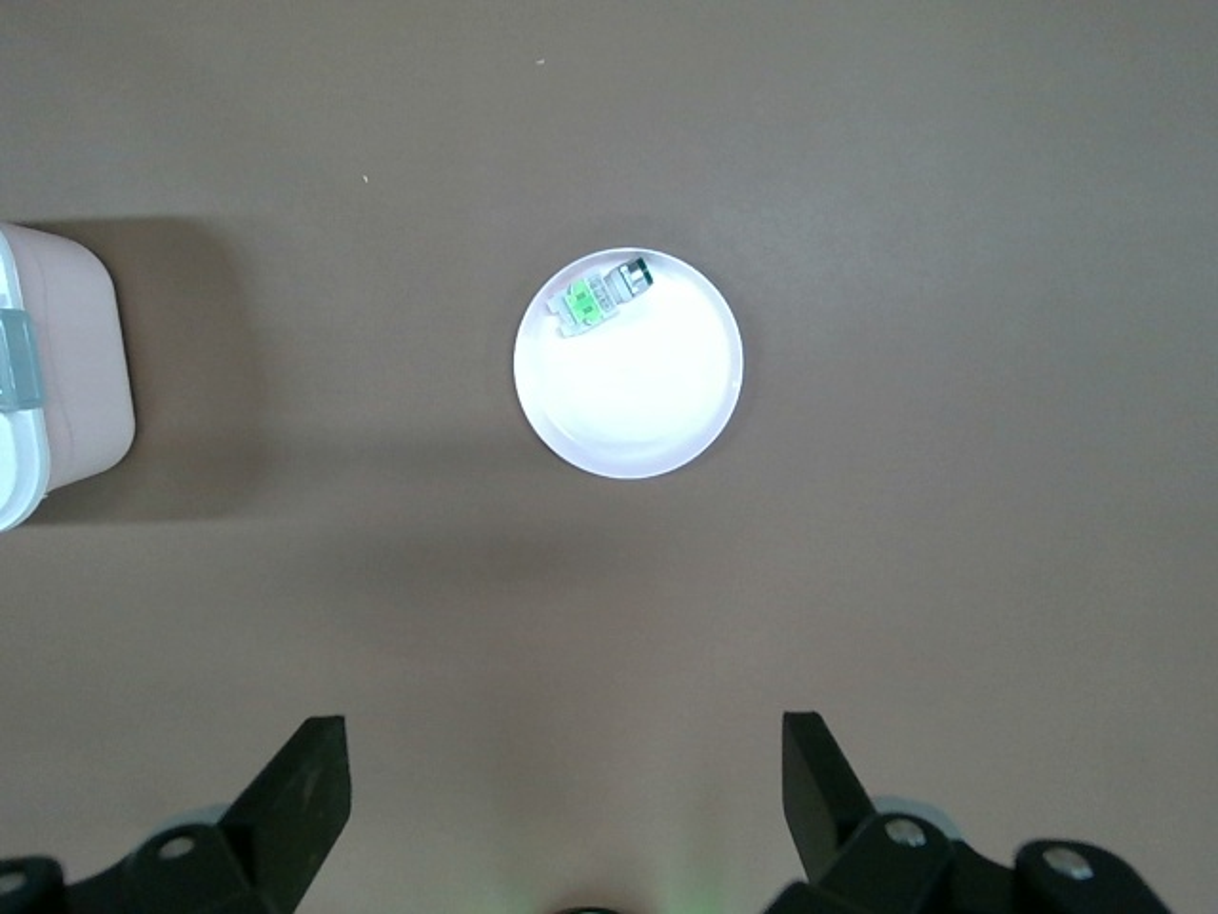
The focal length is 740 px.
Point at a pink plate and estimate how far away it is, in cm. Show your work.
Position in the image: (648, 410)
Endpoints: (512, 363), (743, 363)
Size in the image = 743 - 512 = 231 px
Actual size ≈ 18.6 cm
Depth = focal length · actual size / size in the image = 740 · 18.6 / 231 = 59.6 cm
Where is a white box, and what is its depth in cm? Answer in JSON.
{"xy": [58, 362], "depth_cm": 52.7}
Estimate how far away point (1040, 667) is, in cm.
64.2
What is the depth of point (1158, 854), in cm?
66.9
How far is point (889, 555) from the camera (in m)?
0.630
